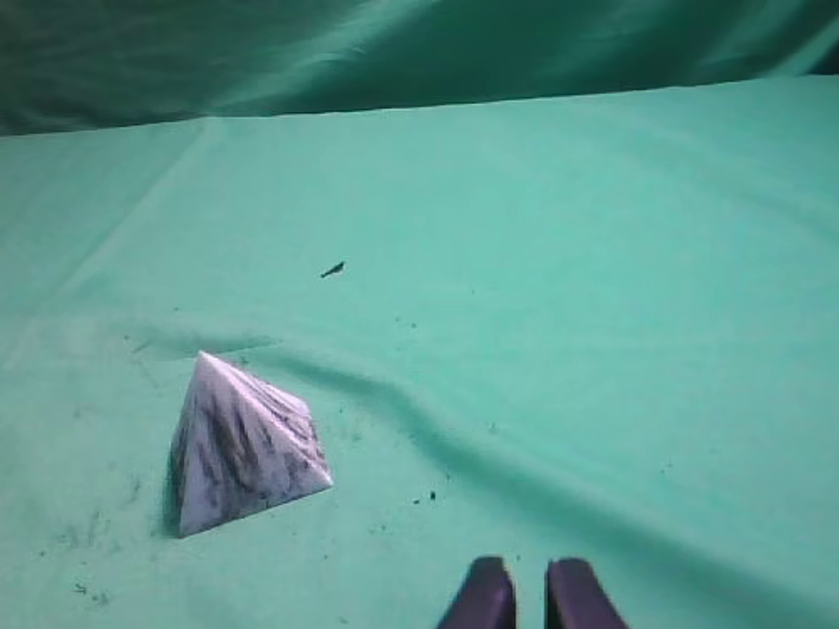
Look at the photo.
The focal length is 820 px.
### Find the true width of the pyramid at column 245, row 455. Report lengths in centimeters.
5.6 centimeters

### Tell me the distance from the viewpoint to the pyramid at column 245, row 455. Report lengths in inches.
12.2 inches

